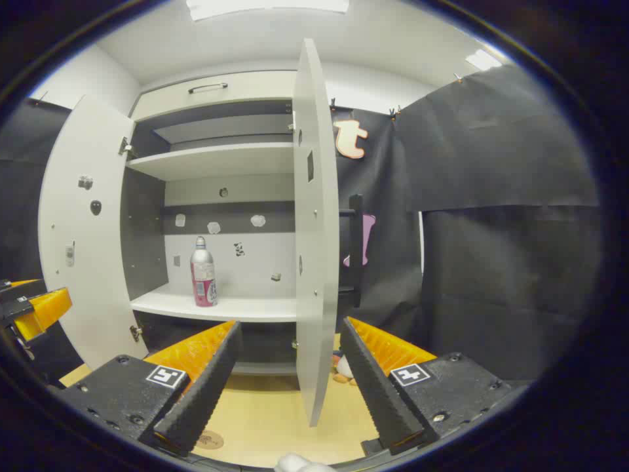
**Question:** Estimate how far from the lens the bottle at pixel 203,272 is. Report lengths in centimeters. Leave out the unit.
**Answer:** 47.2

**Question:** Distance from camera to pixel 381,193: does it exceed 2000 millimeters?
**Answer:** No.

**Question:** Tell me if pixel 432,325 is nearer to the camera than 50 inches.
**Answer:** Yes.

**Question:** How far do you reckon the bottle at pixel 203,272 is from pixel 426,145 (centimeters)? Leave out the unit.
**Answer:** 111.0

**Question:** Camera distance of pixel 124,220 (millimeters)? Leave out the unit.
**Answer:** 378

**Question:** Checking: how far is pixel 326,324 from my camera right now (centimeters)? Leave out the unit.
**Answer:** 20.9

